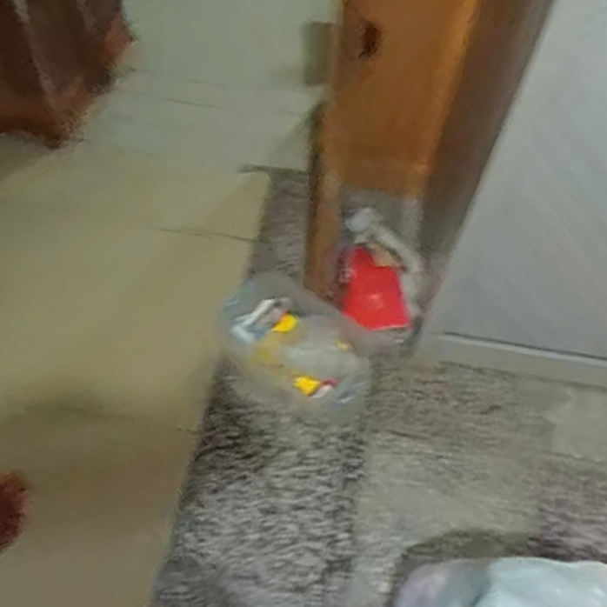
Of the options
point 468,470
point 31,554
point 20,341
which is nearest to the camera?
point 31,554

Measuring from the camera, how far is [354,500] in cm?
137.9

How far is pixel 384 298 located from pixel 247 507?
0.582 m

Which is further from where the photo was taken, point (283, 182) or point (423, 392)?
point (283, 182)

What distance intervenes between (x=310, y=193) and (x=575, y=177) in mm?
920

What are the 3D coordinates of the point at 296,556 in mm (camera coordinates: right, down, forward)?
(-16, 543, 1314)

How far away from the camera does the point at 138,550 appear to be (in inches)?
50.86

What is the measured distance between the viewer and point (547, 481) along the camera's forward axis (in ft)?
4.690

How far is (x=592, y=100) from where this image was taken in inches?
37.04

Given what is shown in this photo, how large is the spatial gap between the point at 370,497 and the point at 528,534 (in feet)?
1.167

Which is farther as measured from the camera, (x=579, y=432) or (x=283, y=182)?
(x=283, y=182)

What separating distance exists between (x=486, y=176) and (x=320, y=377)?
582 mm

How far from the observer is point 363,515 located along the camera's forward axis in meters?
1.363

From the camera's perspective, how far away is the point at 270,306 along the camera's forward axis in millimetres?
1445

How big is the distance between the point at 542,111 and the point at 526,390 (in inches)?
31.73

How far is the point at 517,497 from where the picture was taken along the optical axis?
141.0cm

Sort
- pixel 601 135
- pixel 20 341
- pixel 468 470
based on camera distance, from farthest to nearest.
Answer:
pixel 20 341
pixel 468 470
pixel 601 135

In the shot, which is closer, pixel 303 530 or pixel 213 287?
pixel 303 530

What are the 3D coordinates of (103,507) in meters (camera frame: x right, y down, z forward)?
(-0.434, 0.442, 1.325)

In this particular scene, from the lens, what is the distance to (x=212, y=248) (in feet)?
6.192

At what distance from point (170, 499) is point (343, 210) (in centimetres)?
98.3

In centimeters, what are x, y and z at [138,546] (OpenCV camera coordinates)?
(-34.9, 51.5, 129.6)

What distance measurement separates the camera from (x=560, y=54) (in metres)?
0.863
